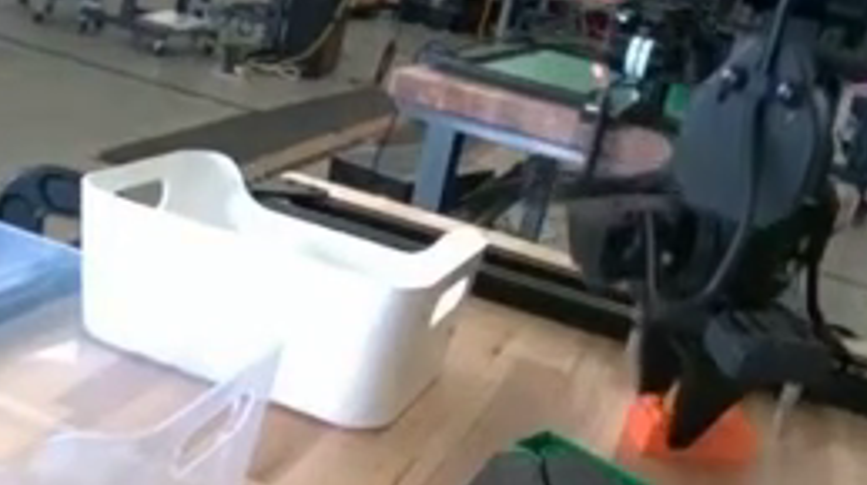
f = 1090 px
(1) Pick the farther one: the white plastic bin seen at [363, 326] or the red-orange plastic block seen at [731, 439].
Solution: The red-orange plastic block.
